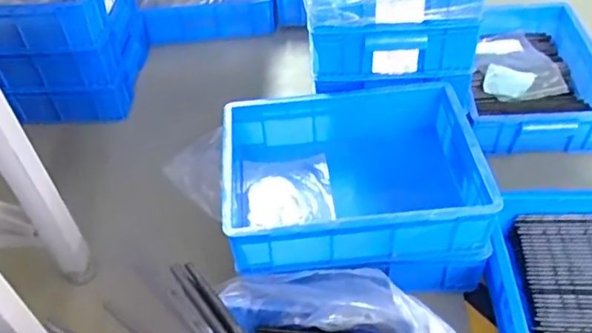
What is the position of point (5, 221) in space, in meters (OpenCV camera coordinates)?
(-0.464, 0.087, 0.921)

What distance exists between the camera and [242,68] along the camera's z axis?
5.035 feet

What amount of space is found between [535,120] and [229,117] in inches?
25.24

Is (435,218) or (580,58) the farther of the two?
(580,58)

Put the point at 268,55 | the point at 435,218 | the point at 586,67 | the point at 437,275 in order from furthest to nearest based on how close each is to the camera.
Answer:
the point at 268,55 → the point at 586,67 → the point at 437,275 → the point at 435,218

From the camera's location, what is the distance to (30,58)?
4.049 ft

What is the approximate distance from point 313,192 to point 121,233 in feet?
1.695

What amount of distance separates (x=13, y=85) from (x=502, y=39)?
120.4 centimetres

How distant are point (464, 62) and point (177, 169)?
23.03 inches

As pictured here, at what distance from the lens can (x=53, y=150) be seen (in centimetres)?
123.7

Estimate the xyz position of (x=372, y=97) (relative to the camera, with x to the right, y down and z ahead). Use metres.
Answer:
(0.142, -0.128, 1.075)

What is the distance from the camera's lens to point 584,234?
984mm

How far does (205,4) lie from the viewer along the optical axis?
1.538 meters

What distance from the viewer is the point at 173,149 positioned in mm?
1299

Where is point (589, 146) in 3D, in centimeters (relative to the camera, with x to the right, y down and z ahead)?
(62.9, -4.2, 123.5)

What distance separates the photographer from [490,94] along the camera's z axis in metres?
1.329

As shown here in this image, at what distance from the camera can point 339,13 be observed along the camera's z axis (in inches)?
39.20

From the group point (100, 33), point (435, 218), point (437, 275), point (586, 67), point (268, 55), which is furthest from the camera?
point (268, 55)

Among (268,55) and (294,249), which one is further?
(268,55)

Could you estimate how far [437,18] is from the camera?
3.334ft

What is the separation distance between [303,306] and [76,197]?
25.97 inches

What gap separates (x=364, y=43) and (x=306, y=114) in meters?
0.165
